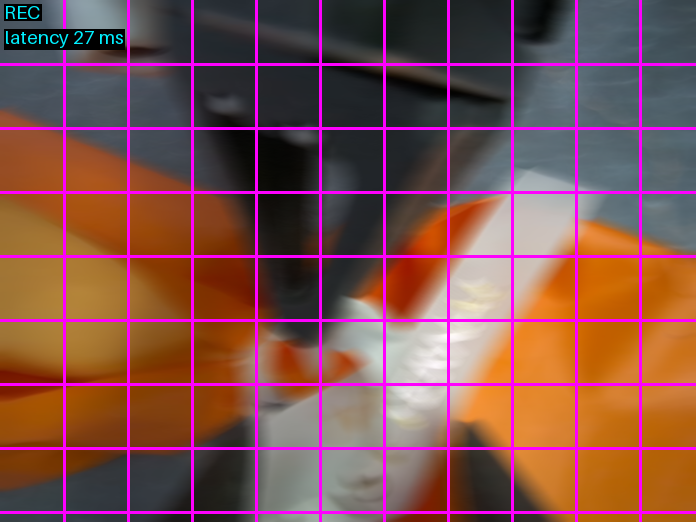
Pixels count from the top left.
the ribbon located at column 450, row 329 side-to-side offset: 34 mm to the right
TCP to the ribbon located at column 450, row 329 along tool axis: 27 mm
